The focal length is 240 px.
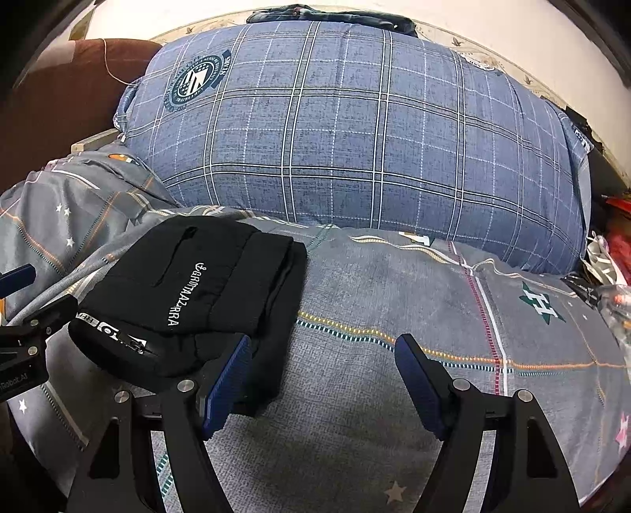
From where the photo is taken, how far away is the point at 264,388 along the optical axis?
0.14 meters

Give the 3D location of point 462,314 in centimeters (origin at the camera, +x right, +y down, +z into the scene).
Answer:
(15.4, 4.6, 23.1)

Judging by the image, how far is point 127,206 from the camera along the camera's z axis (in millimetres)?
317

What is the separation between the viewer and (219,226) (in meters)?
0.22

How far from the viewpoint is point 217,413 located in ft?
0.22

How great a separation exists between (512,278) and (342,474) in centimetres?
37.8

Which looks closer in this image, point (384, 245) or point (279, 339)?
point (279, 339)

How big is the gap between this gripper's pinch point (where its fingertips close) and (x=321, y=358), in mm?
57

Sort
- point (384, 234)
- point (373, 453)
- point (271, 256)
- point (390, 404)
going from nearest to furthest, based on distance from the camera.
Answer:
point (373, 453) < point (390, 404) < point (271, 256) < point (384, 234)

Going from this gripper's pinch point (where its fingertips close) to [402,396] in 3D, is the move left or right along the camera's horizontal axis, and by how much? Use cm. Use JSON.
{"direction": "right", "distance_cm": 5.8}

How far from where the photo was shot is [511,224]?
1.219 feet

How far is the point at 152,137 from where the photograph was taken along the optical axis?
0.37 m

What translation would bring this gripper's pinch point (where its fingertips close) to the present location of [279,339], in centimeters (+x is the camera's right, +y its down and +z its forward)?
(-3.2, 1.2, 4.2)

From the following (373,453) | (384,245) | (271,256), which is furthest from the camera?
(384,245)

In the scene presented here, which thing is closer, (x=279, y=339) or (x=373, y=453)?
(x=373, y=453)

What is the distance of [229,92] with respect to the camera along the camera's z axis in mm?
341

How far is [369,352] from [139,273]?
205mm

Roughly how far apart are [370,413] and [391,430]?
1.9 cm

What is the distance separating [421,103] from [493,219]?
0.840ft

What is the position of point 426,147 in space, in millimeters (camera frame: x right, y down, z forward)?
(182, -217, 355)

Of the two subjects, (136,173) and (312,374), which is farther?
(136,173)

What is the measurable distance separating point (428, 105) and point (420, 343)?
40.2cm

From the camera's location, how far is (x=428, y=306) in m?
0.24

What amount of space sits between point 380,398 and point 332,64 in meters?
0.49

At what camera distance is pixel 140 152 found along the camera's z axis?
375 millimetres

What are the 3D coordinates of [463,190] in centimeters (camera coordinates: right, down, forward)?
(25.9, -14.9, 36.9)

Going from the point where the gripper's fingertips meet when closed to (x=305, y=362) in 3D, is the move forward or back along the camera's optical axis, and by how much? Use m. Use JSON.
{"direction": "forward", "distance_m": 0.044}
